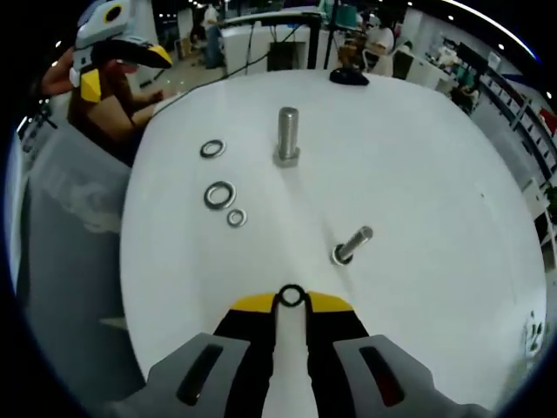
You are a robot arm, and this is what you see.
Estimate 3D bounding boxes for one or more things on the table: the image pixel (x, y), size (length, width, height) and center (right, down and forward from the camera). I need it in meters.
- silver metal bolt: [341, 254]; [0.016, 0.011, 0.060]; [0.052, 0.030, 0.129] m

